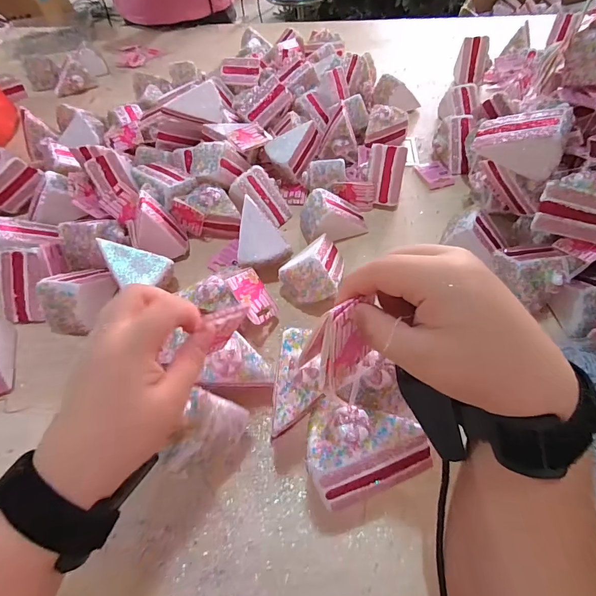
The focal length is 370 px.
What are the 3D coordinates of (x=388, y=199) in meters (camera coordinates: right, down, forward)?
(0.135, -0.148, 0.524)

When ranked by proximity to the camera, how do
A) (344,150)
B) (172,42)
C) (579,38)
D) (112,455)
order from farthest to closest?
(172,42) → (344,150) → (579,38) → (112,455)

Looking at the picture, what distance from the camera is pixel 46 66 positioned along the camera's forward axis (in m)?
0.782

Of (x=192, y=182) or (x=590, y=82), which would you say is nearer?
(x=590, y=82)

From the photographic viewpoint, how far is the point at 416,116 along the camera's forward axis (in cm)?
67.5

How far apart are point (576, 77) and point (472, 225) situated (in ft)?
0.640

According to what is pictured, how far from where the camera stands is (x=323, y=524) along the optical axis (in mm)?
344

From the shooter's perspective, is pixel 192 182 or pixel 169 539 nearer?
pixel 169 539

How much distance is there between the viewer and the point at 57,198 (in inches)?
20.76

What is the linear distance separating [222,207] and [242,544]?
363 millimetres

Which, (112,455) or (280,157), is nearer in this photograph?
(112,455)

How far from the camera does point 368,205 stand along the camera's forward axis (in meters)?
0.531

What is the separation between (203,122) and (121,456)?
0.491m

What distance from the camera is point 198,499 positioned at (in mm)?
363

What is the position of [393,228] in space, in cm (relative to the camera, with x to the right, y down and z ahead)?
(13.9, -10.5, 52.4)

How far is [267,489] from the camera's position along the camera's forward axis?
363 millimetres

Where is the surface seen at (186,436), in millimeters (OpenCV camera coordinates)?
(-85, 103, 311)

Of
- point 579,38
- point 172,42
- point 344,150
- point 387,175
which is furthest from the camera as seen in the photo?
point 172,42

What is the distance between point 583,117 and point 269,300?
42.1cm

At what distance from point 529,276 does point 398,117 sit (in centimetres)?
34.7

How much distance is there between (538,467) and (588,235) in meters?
0.283

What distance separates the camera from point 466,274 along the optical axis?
17.5cm

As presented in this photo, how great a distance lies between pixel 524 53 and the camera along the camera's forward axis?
0.674 metres
